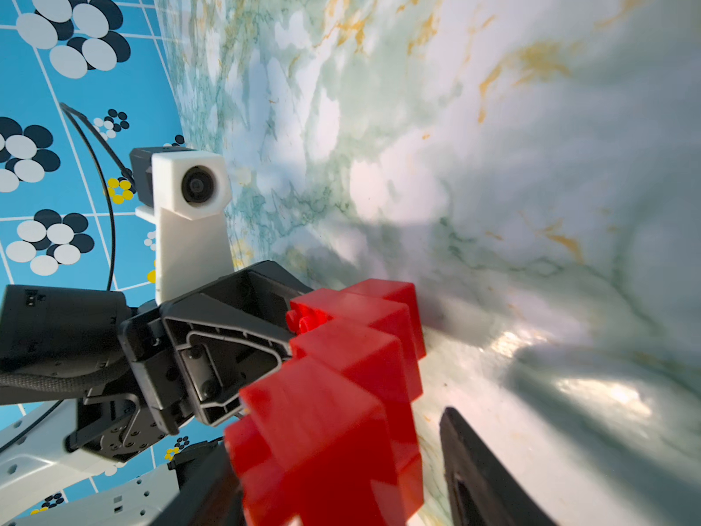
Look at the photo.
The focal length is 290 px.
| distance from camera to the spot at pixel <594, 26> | 6 centimeters. |
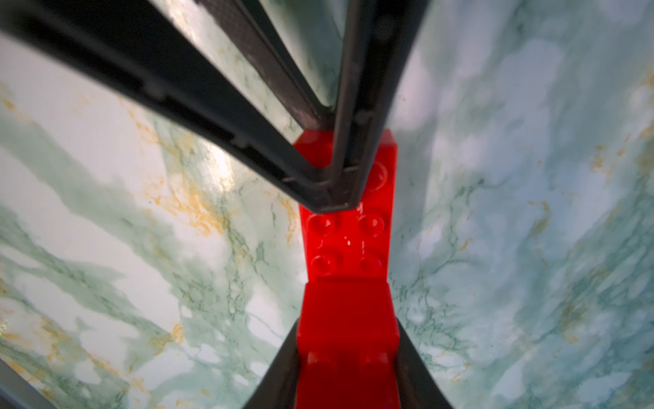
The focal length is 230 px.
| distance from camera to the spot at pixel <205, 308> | 15 centimeters. |
